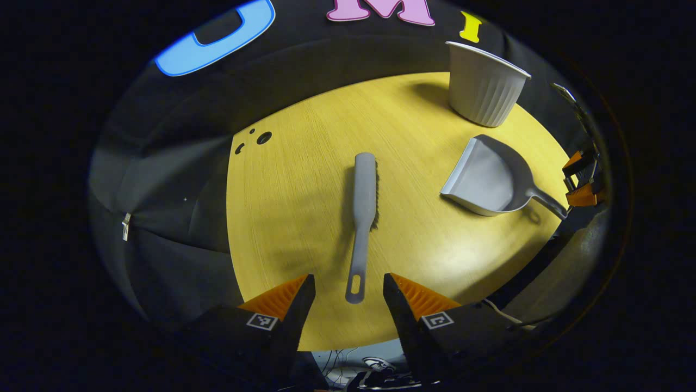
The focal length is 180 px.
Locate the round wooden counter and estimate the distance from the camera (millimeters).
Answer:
[304,218], 312 millimeters

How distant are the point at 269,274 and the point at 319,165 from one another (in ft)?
0.885

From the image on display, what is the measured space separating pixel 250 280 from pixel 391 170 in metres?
0.381

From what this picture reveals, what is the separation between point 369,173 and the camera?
0.261 meters

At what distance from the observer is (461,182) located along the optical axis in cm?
27.9

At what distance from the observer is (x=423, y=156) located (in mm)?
321

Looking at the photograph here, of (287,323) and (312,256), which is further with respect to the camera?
(312,256)

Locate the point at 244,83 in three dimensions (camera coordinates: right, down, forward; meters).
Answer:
(-0.256, -0.330, 0.278)

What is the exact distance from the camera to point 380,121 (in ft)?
1.202

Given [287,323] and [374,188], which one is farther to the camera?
[374,188]

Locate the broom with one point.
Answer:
(363,201)

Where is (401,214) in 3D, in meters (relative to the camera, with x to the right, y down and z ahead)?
(0.091, 0.027, 0.284)

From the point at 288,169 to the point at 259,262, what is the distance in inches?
9.12

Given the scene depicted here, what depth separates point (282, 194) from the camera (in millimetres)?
339

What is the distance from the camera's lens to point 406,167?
31.9cm

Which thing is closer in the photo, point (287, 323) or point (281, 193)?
point (287, 323)

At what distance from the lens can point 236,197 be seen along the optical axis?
36.4cm

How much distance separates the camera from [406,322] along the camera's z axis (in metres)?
0.077

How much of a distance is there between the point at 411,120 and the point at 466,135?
0.457 ft
